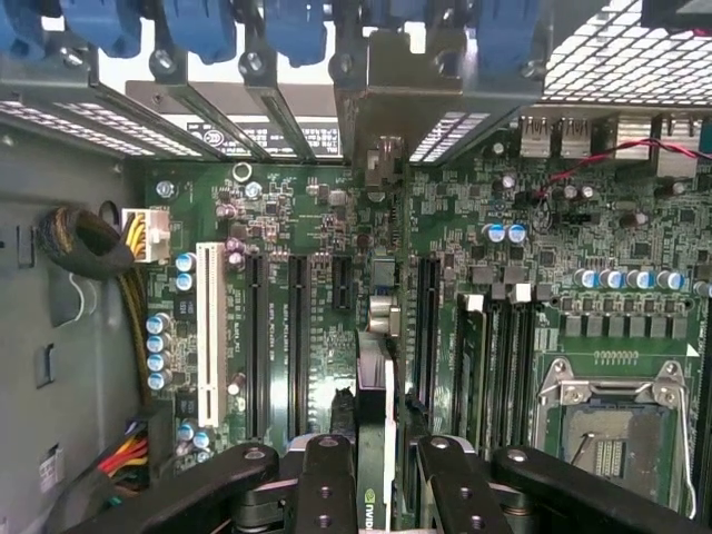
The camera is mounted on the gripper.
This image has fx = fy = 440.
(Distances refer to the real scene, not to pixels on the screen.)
the spot at (226, 99)–the spot at (243, 186) distance: 9.5 centimetres.
the spot at (358, 432)–the spot at (642, 149) distance: 16.0 centimetres.
the spot at (325, 491)–the spot at (220, 498) distance: 2.1 centimetres.
the spot at (46, 105) depth: 11.3 centimetres.
shallower of the spot at (220, 498) and the spot at (642, 149): The spot at (220, 498).
the spot at (325, 491) depth from viewpoint: 8.4 centimetres.
the spot at (358, 432) vs the spot at (243, 186) nearer: The spot at (358, 432).
the spot at (226, 99) camera range: 11.4 centimetres.
